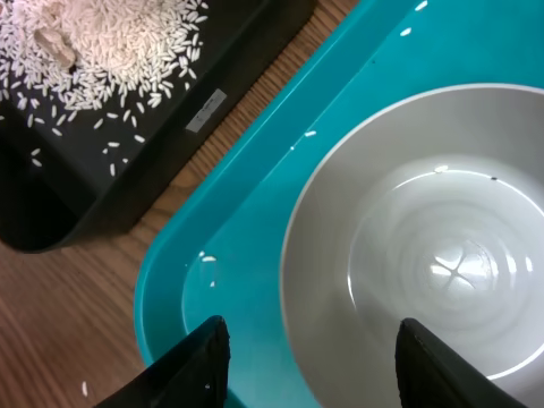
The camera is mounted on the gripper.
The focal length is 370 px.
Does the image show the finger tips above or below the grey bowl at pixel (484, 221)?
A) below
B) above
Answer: A
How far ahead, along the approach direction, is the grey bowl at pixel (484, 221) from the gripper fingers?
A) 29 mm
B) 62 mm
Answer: B
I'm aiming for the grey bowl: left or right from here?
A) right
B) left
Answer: A
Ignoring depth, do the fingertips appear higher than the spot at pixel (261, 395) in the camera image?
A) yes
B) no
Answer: A
